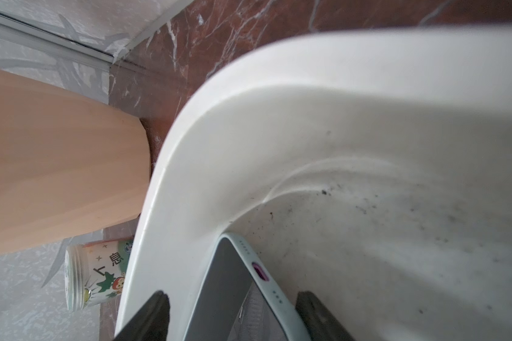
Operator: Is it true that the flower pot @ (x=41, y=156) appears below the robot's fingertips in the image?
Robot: nope
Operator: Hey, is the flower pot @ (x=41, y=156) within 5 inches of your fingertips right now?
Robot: nope
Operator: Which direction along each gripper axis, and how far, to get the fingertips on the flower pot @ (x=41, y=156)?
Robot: left by 7.0 inches, then up by 0.9 inches, then forward by 4.6 inches
